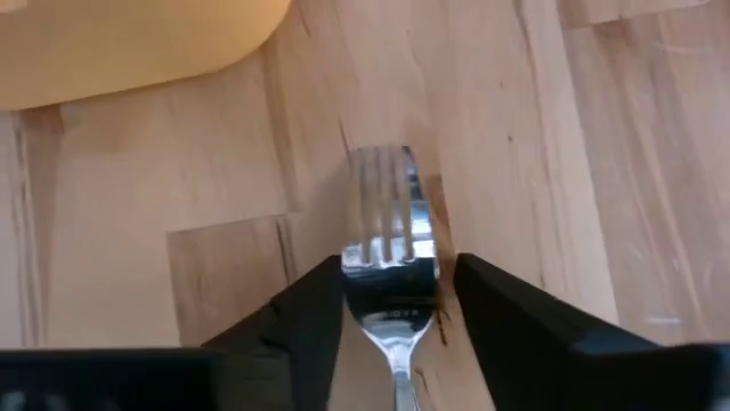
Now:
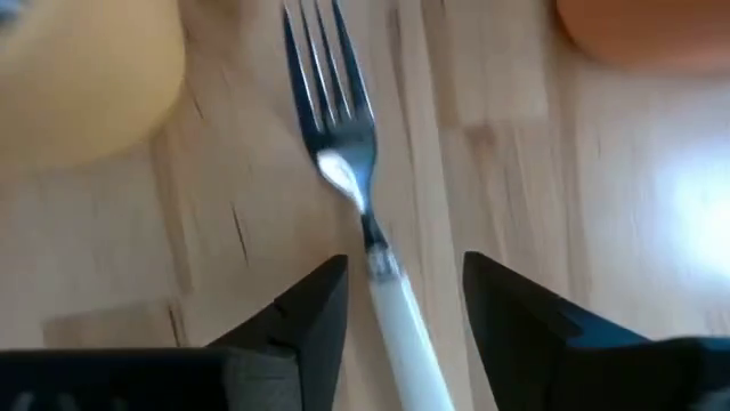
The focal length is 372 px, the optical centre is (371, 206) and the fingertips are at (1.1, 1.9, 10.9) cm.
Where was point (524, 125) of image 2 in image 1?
[672, 14]
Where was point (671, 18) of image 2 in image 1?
out of view
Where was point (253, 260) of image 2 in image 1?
[359, 173]
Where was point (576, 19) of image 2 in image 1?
out of view
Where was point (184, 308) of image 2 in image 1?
[290, 223]
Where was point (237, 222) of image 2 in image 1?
[343, 133]
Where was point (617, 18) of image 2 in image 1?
out of view
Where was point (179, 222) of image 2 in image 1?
[287, 135]
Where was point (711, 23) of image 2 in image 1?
out of view
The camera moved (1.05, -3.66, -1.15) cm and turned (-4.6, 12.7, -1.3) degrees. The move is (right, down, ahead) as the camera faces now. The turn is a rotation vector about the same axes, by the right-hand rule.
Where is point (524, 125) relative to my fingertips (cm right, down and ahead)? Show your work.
Match in image 1: (672, 14)
Lens distortion: small
Without the rotation = (672, 14) rotated by (4.6, -12.7, 1.3) degrees = (567, 10)
Shift in y = 10 - 125 = -115 px
Pixels from centre = 10 - 206 = -196 px
Depth = (focal length * move down - pixels from centre * move ahead) / shift = (372 * (-3.66) - (-196) * (-1.15)) / (-115) = (-1361.52 - 225.4) / (-115) = -1586.92 / (-115) = 13.8 cm
Right of the camera = (x - centre x) * depth / focal length = (524 - 371) * 13.8 / 372 = 5.7 cm
Down from the camera = (y - centre y) * depth / focal length = (125 - 206) * 13.8 / 372 = -3.0 cm
Offset = (right, down, depth) - fingertips = (5.7, -3.0, 13.8) - (1.1, 1.9, 10.9) = (4.6, -4.9, 2.9) cm
Between the fingers? no
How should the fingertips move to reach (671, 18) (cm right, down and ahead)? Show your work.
Match in image 1: out of view, so can't triangulate
Depth by eye ~ 9.9 cm
Right of the camera = (x - centre x) * depth / focal length = (671 - 371) * 9.9 / 372 = 8.0 cm
Down from the camera = (y - centre y) * depth / focal length = (18 - 206) * 9.9 / 372 = -5.0 cm
Offset = (right, down, depth) - fingertips = (8.0, -5.0, 9.9) - (1.1, 1.9, 10.9) = (6.9, -6.9, -1.0) cm
Between the fingers? no
